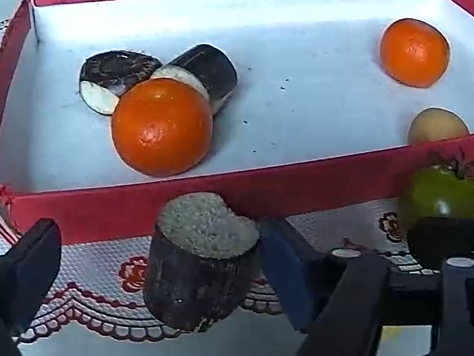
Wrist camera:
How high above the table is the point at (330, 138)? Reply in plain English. Measured up from the table, the point at (330, 138) is at 0.0 cm.
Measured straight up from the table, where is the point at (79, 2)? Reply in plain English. Measured up from the table, the point at (79, 2) is at 2.8 cm.
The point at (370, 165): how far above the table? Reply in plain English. Relative to the table, the height of the point at (370, 165) is 2.6 cm.
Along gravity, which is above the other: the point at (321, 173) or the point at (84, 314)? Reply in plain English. The one that's higher is the point at (321, 173).
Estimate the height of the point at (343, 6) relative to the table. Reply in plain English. Measured up from the table, the point at (343, 6) is at 1.5 cm.
